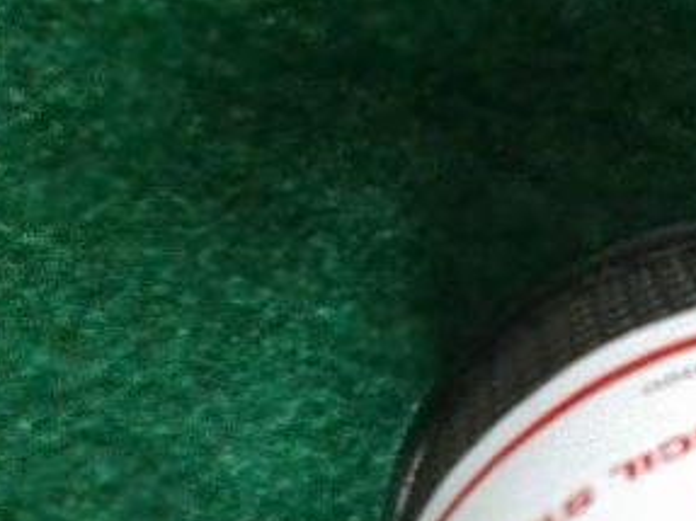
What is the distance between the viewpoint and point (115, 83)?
0.155 metres

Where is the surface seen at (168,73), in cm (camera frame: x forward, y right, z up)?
(15.4, -1.8, 1.9)

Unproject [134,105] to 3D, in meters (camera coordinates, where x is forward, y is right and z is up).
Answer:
(0.155, -0.022, 0.016)

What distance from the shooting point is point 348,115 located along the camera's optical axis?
0.504 feet

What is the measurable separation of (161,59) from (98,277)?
0.024m

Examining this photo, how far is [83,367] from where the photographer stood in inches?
6.42

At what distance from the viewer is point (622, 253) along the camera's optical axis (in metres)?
0.145

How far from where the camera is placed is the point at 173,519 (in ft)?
0.546

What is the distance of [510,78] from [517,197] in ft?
0.041

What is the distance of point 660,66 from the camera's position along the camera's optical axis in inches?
5.91

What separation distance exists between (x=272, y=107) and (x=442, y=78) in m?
0.018

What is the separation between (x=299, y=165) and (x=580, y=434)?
57mm

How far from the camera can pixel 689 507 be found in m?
0.092

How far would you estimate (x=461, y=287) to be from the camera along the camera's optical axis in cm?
15.7

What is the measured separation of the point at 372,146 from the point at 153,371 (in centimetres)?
3.4

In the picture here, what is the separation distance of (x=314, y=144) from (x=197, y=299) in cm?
2.1

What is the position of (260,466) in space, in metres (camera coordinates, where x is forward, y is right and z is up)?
(0.164, -0.010, -0.023)

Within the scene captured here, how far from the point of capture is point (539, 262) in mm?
156
